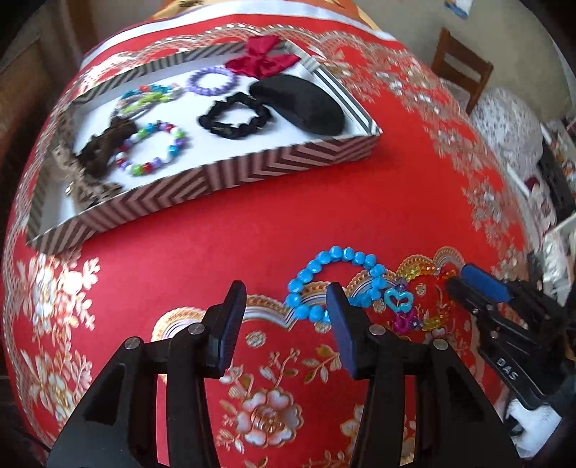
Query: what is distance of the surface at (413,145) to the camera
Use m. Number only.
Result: 0.218
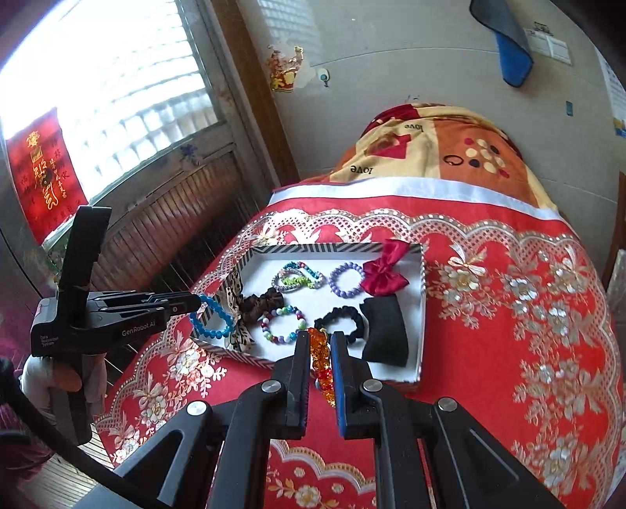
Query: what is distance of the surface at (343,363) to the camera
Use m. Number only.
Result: 0.092
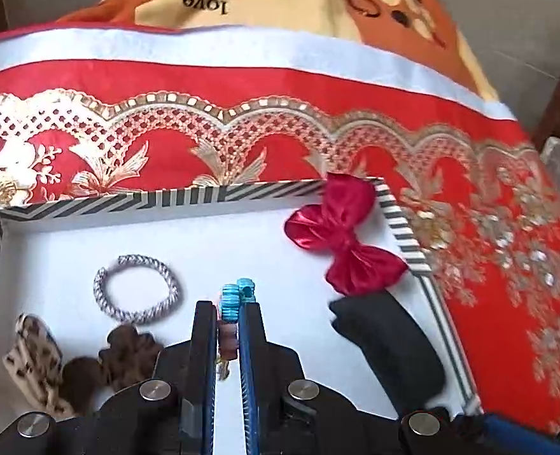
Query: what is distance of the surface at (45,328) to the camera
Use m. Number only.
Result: 0.185
